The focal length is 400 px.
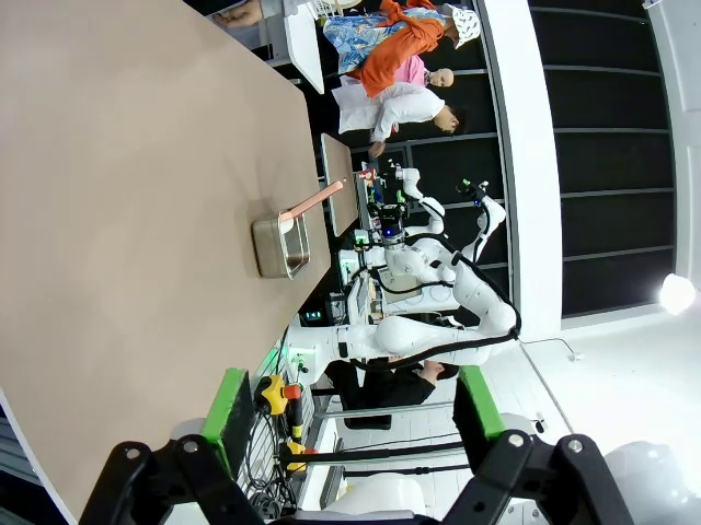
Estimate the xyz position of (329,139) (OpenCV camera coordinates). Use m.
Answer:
(-0.125, -0.786, 2.334)

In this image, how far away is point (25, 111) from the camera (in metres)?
0.216

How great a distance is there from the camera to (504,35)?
12.935 feet

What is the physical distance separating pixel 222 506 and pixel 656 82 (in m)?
6.304

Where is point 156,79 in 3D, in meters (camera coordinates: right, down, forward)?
(-0.236, -0.231, 0.407)

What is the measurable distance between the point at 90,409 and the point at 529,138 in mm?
4934

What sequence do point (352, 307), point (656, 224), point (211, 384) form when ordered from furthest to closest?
point (656, 224) > point (352, 307) > point (211, 384)

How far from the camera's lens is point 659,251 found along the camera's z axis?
14.773 feet

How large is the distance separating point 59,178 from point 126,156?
102 millimetres

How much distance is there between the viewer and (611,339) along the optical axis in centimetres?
436.3

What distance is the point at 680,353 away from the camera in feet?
12.013

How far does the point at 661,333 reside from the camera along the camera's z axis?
4.169 meters

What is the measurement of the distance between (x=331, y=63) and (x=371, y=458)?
6.495 ft

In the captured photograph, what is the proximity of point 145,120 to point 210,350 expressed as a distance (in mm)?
297

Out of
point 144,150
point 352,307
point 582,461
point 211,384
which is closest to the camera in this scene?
point 582,461

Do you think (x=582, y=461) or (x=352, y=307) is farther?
(x=352, y=307)

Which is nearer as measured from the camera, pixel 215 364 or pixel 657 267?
pixel 215 364

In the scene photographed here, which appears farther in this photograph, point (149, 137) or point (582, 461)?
point (149, 137)

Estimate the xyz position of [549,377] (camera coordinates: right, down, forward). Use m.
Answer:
(2.220, 1.218, 3.940)

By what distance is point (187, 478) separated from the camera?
0.084 meters

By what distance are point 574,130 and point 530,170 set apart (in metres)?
0.826

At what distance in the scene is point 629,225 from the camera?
4.457 meters

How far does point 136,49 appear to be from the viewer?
0.362m
